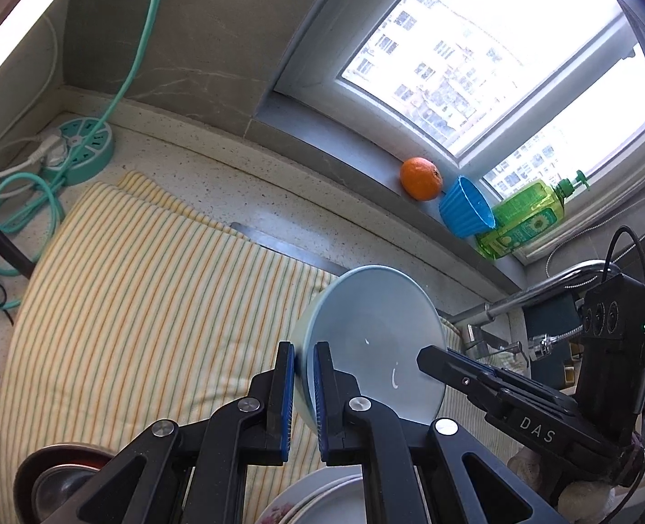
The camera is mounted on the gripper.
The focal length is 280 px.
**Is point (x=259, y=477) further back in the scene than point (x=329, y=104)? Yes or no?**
no

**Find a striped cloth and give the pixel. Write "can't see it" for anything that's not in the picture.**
(x=128, y=302)

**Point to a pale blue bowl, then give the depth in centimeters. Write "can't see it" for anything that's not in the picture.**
(x=372, y=339), 16.7 centimetres

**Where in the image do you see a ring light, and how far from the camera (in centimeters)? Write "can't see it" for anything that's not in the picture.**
can't see it

